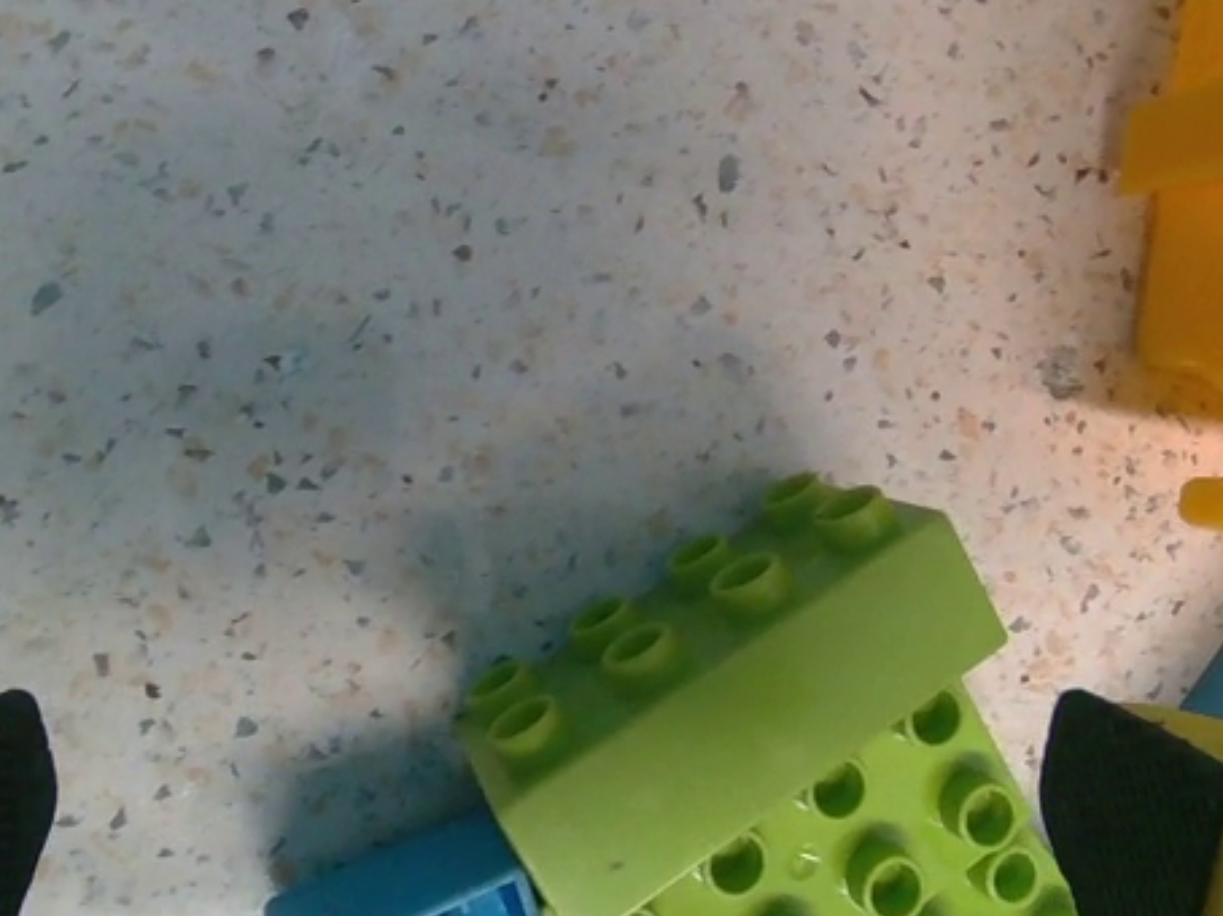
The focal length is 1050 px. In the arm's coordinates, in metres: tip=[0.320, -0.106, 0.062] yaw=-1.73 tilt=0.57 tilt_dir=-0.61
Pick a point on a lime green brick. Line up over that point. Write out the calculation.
Lime green brick: at (736, 653)
Spot straight below the gripper: (448, 630)
Gap right in the picture ~ 0.028 m
Gap up in the picture ~ 0.001 m
Picture right, in the arm's axes = (cos(yaw), sin(yaw)) = (cos(-1.73), sin(-1.73)) = (-0.159, -0.987)
Picture up, in the arm's axes = (-sin(yaw), cos(yaw)) = (0.987, -0.159)
Move = gap right * picture right + gap up * picture up = 0.028 * (-0.159, -0.987) + 0.001 * (0.987, -0.159) = (-0.003, -0.028) m
New position = tip + move = (0.320, -0.106) + (-0.003, -0.028) = (0.317, -0.134) m
Length of the move = sqrt((-0.003)**2 + (-0.028)**2) = 0.028 m
Already lined up (within 0.02 m)? 0.028 >= 0.02, so no
